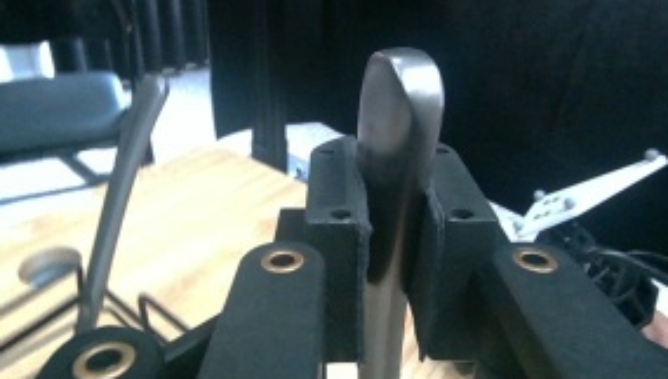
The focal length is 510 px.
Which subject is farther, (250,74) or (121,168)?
(250,74)

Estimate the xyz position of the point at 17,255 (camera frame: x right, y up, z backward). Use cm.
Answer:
(-27.8, -5.8, -44.9)

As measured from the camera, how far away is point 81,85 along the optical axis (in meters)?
1.185

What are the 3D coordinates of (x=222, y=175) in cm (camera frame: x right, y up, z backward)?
(-12.6, 1.6, -57.8)

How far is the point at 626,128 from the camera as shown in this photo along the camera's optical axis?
1036mm

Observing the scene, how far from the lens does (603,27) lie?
99.8 centimetres

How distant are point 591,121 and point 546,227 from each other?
0.899 m

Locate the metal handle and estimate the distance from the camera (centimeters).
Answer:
(398,133), 8.2 centimeters

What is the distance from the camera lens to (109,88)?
118.7 centimetres

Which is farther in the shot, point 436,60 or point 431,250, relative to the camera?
point 436,60

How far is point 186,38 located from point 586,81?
73.18 inches

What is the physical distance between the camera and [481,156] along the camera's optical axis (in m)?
1.290

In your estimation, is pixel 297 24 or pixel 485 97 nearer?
pixel 485 97

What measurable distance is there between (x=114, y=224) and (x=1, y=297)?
247mm

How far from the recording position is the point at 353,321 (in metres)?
0.083

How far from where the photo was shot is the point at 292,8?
1431 mm

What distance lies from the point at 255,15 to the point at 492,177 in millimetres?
771

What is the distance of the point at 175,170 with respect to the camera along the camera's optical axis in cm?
58.3
